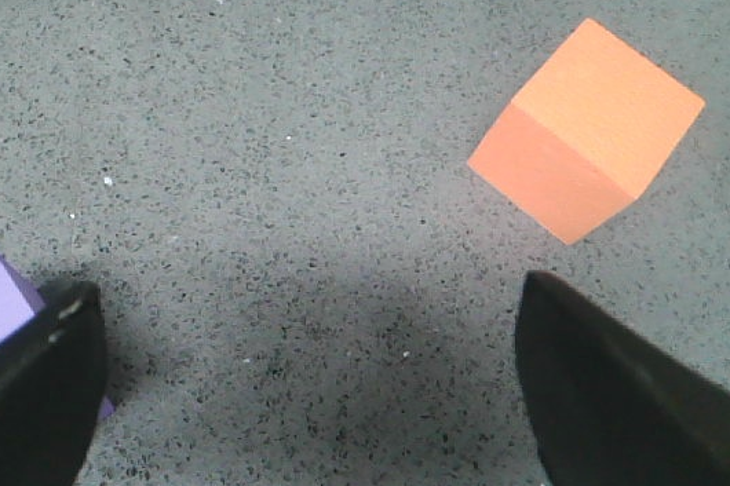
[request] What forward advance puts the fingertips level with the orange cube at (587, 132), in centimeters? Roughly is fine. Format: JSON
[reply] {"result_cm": 16}
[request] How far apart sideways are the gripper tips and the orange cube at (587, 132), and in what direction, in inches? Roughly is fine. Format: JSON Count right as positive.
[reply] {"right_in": 4}
